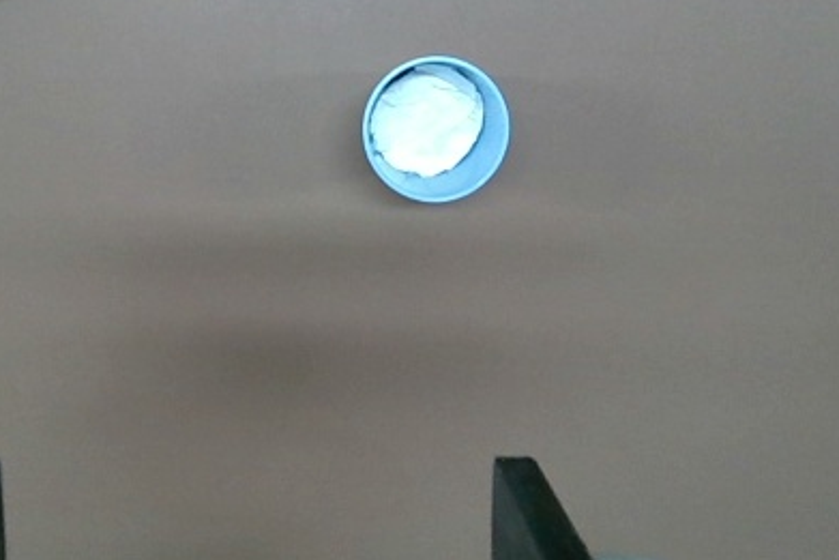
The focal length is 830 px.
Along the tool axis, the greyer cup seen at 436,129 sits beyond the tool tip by 352mm.
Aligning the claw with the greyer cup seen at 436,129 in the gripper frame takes 92mm to the right and 51mm up.
